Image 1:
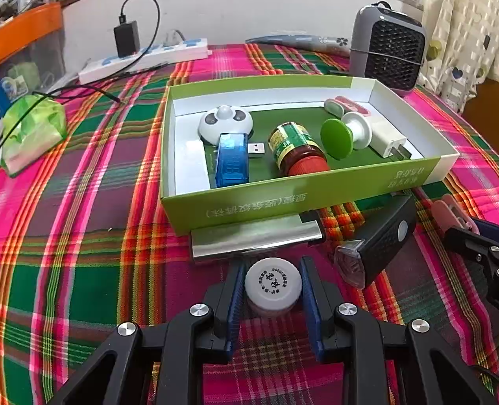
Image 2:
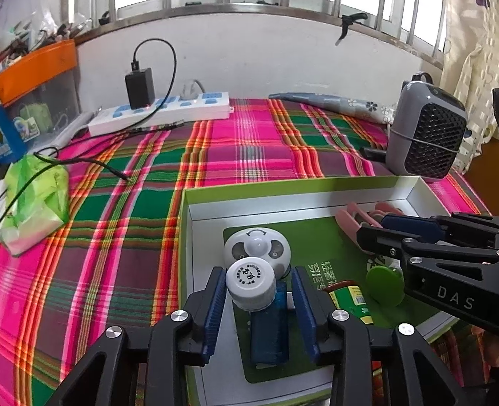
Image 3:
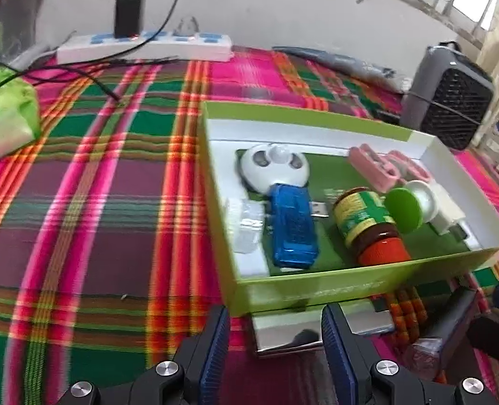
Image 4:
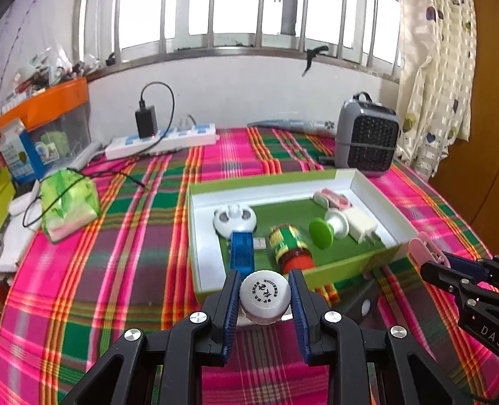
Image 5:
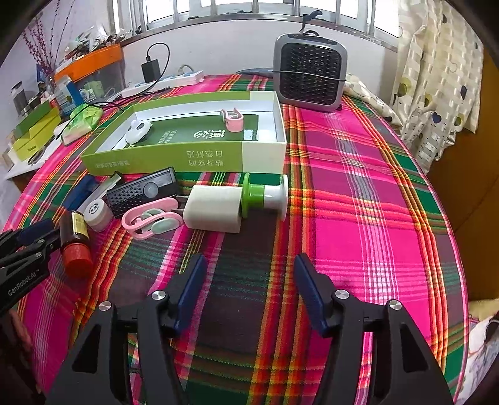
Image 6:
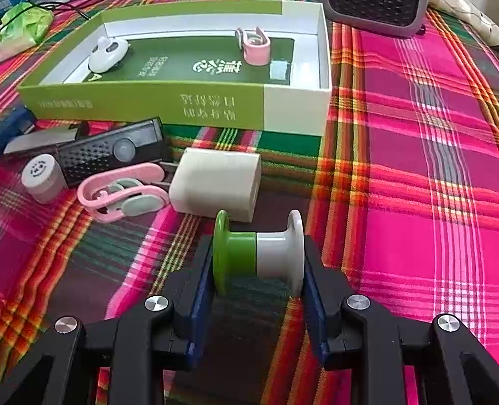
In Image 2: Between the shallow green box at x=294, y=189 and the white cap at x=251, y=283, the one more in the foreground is the white cap.
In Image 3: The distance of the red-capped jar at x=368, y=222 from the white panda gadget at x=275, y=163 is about 7.0 cm.
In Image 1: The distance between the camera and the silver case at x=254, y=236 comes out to 13.5 cm.
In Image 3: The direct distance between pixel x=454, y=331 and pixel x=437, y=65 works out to 28.1 cm.
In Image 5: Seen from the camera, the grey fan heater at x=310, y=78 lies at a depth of 23.2 cm.
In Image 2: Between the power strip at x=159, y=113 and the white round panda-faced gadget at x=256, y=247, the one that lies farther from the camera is the power strip.
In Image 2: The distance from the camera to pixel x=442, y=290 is 6.7 cm.
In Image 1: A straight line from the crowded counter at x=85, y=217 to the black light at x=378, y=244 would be 19.4 cm long.
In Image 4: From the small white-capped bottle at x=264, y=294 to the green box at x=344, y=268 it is 10.6 cm.
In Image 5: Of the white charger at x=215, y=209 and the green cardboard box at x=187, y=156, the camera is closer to the white charger.
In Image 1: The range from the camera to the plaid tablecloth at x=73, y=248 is 13.4 cm.
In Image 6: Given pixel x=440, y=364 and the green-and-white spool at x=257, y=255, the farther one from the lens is the green-and-white spool at x=257, y=255.
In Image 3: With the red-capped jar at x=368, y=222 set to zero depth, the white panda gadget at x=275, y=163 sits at 3.7 cm.
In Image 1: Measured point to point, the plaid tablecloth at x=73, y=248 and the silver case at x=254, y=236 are 12.7 cm apart.
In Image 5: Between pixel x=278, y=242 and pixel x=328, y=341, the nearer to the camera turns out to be pixel x=328, y=341.
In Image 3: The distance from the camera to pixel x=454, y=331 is 11.3 cm.
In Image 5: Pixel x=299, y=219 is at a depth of 14.6 cm.
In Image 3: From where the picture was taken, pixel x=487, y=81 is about 24.6 cm away.
